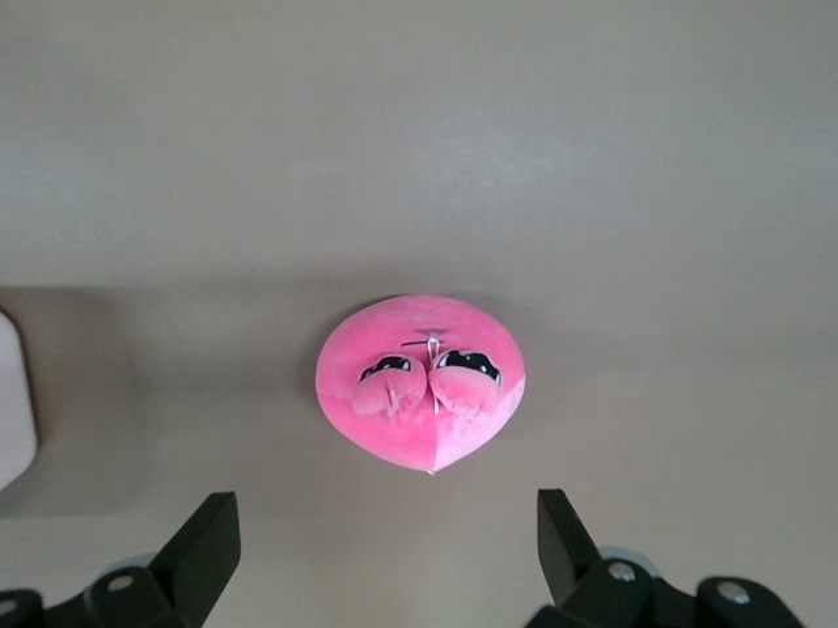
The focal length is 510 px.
How far away along the pointing direction is the scowling toy at 422,382 from the gripper fingertips (centimeters)? A rough figure will do. Number only. 20
Left or right: which way must the jaws travel to line up with the scowling toy at 422,382? right
